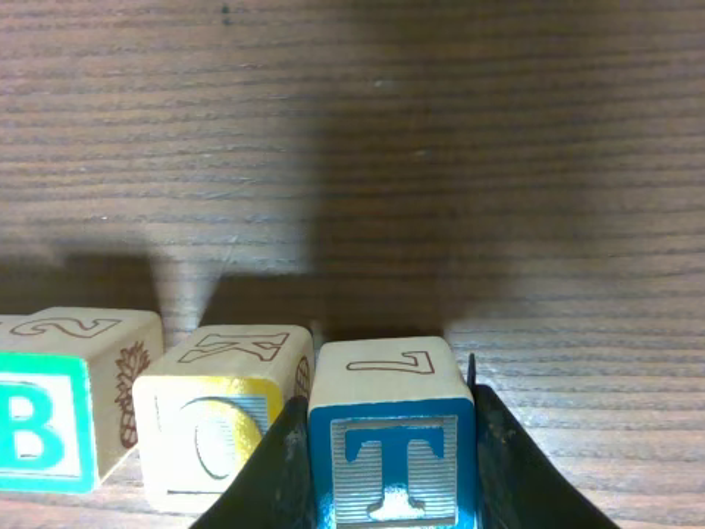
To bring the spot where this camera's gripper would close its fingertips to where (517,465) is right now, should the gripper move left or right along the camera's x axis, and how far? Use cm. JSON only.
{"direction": "right", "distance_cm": 1.7}

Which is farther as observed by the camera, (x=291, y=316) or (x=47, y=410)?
(x=291, y=316)

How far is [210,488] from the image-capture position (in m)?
0.096

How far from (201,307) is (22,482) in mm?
49

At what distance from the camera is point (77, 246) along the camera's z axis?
121 mm

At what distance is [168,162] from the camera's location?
11.5 cm

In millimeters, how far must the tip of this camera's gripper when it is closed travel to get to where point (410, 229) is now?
47

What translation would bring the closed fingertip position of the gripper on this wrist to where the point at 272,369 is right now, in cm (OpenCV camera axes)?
(-2.1, -1.4, 0.1)

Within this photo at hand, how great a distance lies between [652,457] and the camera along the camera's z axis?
117 mm

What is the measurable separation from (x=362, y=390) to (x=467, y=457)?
22mm

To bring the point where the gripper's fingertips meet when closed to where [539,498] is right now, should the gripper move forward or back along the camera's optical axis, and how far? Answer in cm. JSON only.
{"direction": "back", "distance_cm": 3.9}

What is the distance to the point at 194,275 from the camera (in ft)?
0.393

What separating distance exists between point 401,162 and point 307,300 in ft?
0.132

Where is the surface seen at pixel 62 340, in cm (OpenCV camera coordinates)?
(-6.0, 1.6, 10.3)

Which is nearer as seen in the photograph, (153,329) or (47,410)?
(47,410)

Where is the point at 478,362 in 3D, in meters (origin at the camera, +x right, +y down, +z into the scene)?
(0.031, 0.024, 0.117)

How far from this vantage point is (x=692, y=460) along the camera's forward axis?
4.58 inches

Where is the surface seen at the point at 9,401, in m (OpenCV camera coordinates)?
(-0.067, 0.027, 0.097)

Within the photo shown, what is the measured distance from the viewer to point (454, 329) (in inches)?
4.57

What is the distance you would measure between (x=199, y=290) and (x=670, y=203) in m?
0.114

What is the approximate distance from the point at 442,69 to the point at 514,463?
81 millimetres

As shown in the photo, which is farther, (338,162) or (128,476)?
(128,476)

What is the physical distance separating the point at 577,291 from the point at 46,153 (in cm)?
13.2

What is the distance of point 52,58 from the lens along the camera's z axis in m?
0.113

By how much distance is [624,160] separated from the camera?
104 millimetres
